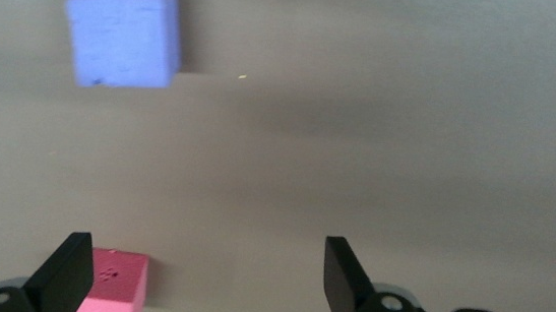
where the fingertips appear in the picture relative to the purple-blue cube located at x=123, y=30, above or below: Below.
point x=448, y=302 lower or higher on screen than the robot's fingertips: Lower.
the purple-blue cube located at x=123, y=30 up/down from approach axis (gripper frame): 0.104 meters up.
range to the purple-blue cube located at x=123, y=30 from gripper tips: 0.156 meters.
